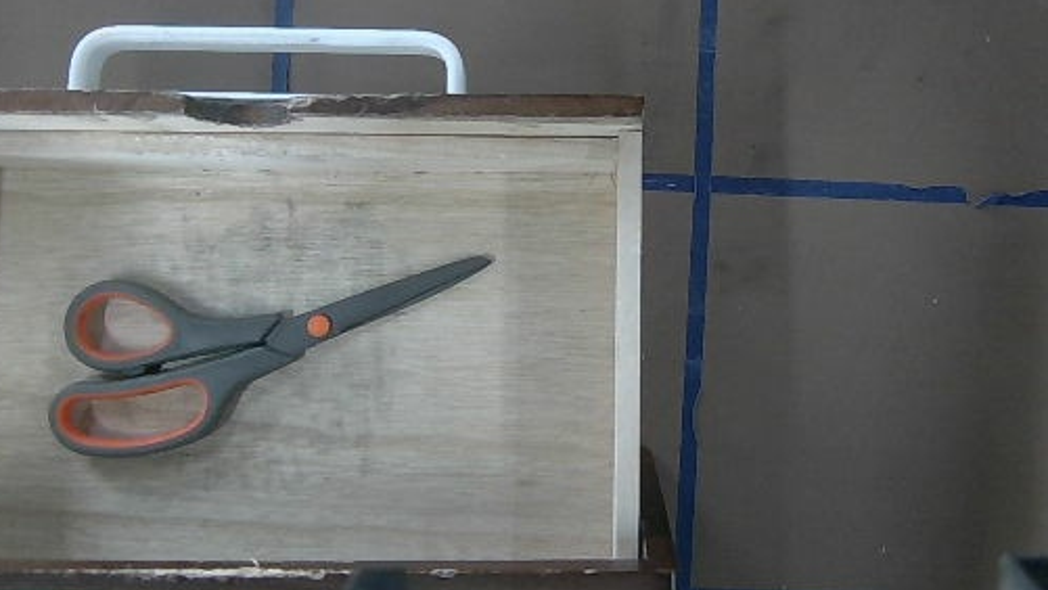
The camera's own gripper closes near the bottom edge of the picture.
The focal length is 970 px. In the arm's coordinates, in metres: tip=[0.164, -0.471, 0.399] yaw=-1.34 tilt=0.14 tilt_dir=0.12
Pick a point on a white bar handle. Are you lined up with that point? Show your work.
White bar handle: at (103, 42)
Going straight down, the gripper lands at: (640, 362)
Gap right in the picture ≈ -0.232 m
Gap up in the picture ≈ 0.155 m
Picture right, in the arm's axes = (cos(yaw), sin(yaw)) = (cos(-1.34), sin(-1.34)) = (0.229, -0.973)
Picture up, in the arm's axes = (-sin(yaw), cos(yaw)) = (0.973, 0.229)
Move = gap right * picture right + gap up * picture up = -0.232 * (0.229, -0.973) + 0.155 * (0.973, 0.229) = (0.098, 0.261) m
New position = tip + move = (0.164, -0.471) + (0.098, 0.261) = (0.262, -0.210) m
Distance to move = sqrt(0.098^2 + 0.261^2) = 0.279 m
Lined up (within 0.02 m)? 0.279 >= 0.02, so no
